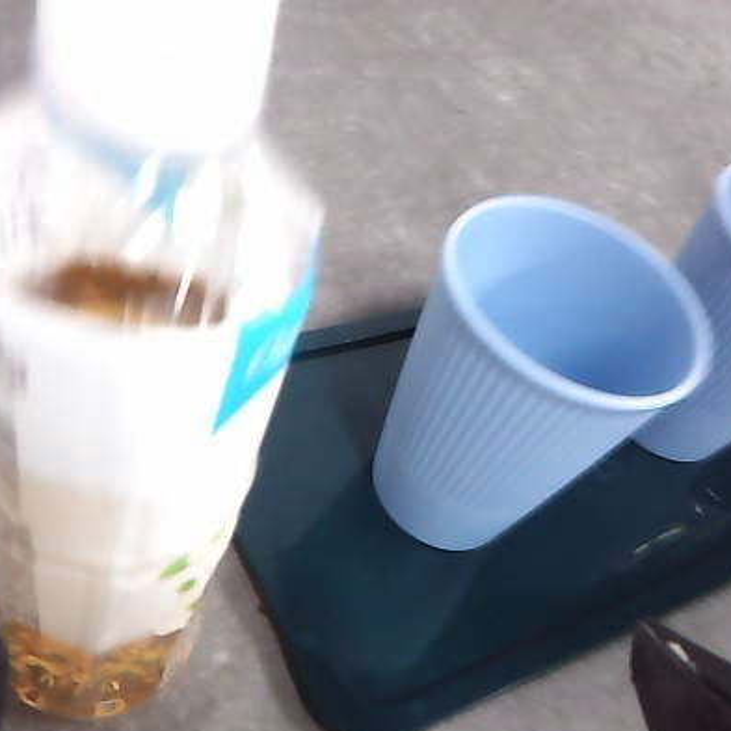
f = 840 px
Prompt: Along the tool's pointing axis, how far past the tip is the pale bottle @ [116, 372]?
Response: 0.019 m

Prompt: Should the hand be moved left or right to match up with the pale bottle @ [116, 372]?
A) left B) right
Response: A

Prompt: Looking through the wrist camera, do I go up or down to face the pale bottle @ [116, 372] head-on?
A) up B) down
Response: A

